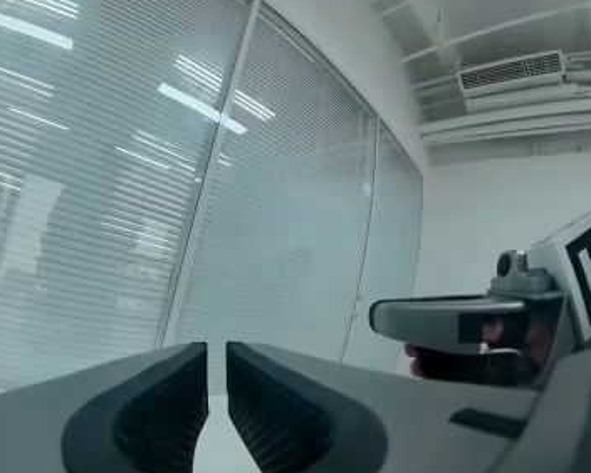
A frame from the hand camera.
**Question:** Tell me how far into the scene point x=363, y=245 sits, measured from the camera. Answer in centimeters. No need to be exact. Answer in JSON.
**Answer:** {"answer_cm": 158}

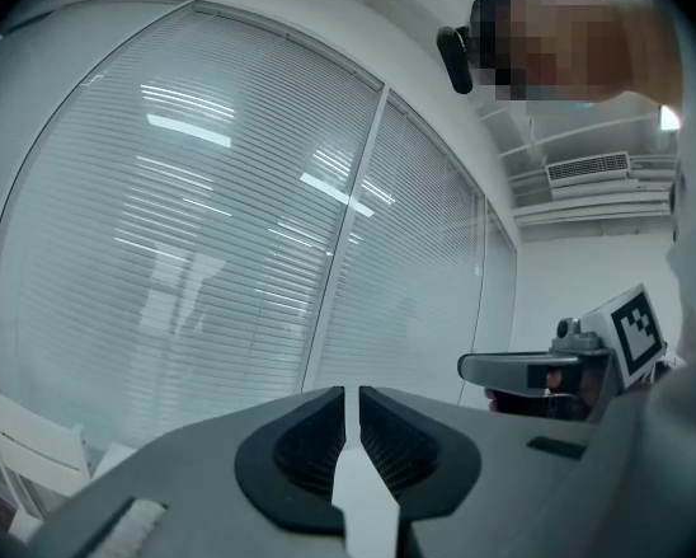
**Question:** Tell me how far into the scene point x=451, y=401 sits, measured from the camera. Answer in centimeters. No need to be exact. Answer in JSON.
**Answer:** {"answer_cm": 99}

